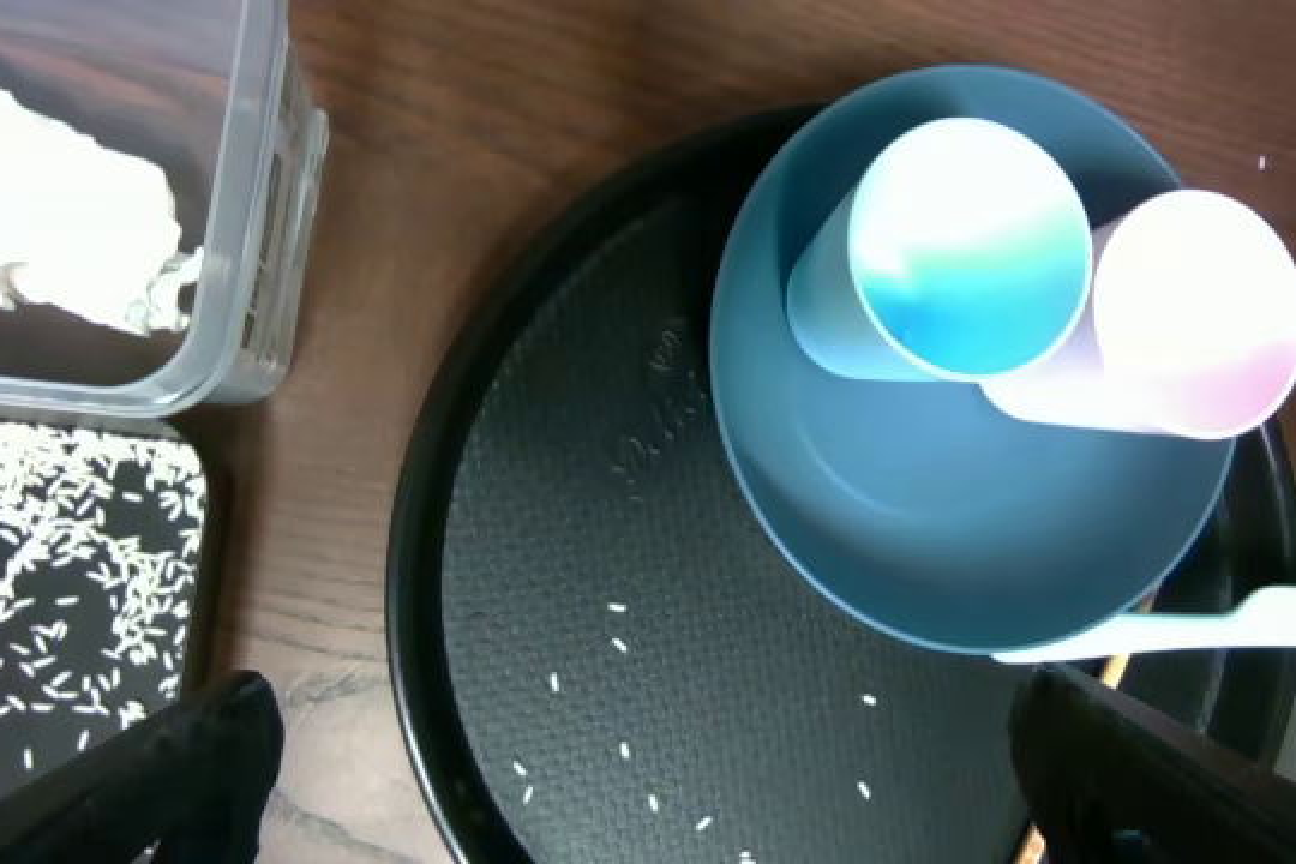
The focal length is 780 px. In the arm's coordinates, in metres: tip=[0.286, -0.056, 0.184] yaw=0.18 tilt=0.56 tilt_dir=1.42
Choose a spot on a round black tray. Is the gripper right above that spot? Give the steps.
Round black tray: at (572, 512)
Spot straight below the gripper: (540, 561)
Error right in the picture: about 0.010 m
Error up in the picture: about 0.017 m
Picture right, in the arm's axes = (cos(yaw), sin(yaw)) = (cos(0.18), sin(0.18)) = (0.984, 0.179)
Picture up, in the arm's axes = (-sin(yaw), cos(yaw)) = (-0.179, 0.984)
Move = error right * picture right + error up * picture up = 0.010 * (0.984, 0.179) + 0.017 * (-0.179, 0.984) = (0.007, 0.019) m
New position = tip + move = (0.286, -0.056) + (0.007, 0.019) = (0.293, -0.037) m
Length of the move = sqrt(0.007^2 + 0.019^2) = 0.02025 m
Lined up (within 0.02 m)? 0.02025 >= 0.02, so no
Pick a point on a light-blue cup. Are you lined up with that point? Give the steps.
Light-blue cup: at (939, 284)
Spot straight below the gripper: (540, 561)
Error right in the picture: about 0.130 m
Error up in the picture: about 0.096 m
Picture right, in the arm's axes = (cos(yaw), sin(yaw)) = (cos(0.18), sin(0.18)) = (0.984, 0.179)
Picture up, in the arm's axes = (-sin(yaw), cos(yaw)) = (-0.179, 0.984)
Move = error right * picture right + error up * picture up = 0.130 * (0.984, 0.179) + 0.096 * (-0.179, 0.984) = (0.111, 0.118) m
New position = tip + move = (0.286, -0.056) + (0.111, 0.118) = (0.397, 0.062) m
Length of the move = sqrt(0.111^2 + 0.118^2) = 0.162 m
Lined up (within 0.02 m)? 0.162 >= 0.02, so no
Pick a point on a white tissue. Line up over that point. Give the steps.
White tissue: at (63, 229)
Spot straight below the gripper: (540, 561)
Error right in the picture: about -0.148 m
Error up in the picture: about 0.103 m
Picture right, in the arm's axes = (cos(yaw), sin(yaw)) = (cos(0.18), sin(0.18)) = (0.984, 0.179)
Picture up, in the arm's axes = (-sin(yaw), cos(yaw)) = (-0.179, 0.984)
Move = error right * picture right + error up * picture up = -0.148 * (0.984, 0.179) + 0.103 * (-0.179, 0.984) = (-0.164, 0.075) m
New position = tip + move = (0.286, -0.056) + (-0.164, 0.075) = (0.122, 0.019) m
Length of the move = sqrt((-0.164)^2 + 0.075^2) = 0.180 m
Lined up before moving (within 0.02 m)? 0.180 >= 0.02, so no
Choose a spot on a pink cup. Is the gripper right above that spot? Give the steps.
Pink cup: at (1179, 361)
Spot straight below the gripper: (540, 561)
Error right in the picture: about 0.185 m
Error up in the picture: about 0.066 m
Picture right, in the arm's axes = (cos(yaw), sin(yaw)) = (cos(0.18), sin(0.18)) = (0.984, 0.179)
Picture up, in the arm's axes = (-sin(yaw), cos(yaw)) = (-0.179, 0.984)
Move = error right * picture right + error up * picture up = 0.185 * (0.984, 0.179) + 0.066 * (-0.179, 0.984) = (0.170, 0.098) m
New position = tip + move = (0.286, -0.056) + (0.170, 0.098) = (0.456, 0.042) m
Length of the move = sqrt(0.170^2 + 0.098^2) = 0.196 m
Lined up (within 0.02 m)? 0.196 >= 0.02, so no
